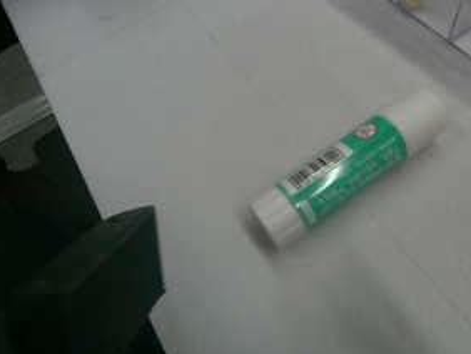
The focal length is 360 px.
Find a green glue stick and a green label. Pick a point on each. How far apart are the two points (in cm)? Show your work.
Green glue stick: pixel (296, 204), depth ≈ 14.9 cm
Green label: pixel (353, 162), depth ≈ 15.4 cm
Difference across the image ≈ 3.0 cm
Depth difference = 15.4 - 14.9 = 0.5 cm
Distance = √(difference across the image² + depth difference²) = √(3.0² + 0.5²) = 3.0 cm
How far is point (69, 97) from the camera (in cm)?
22.5
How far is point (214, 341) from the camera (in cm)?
15.5
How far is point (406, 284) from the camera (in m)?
0.15
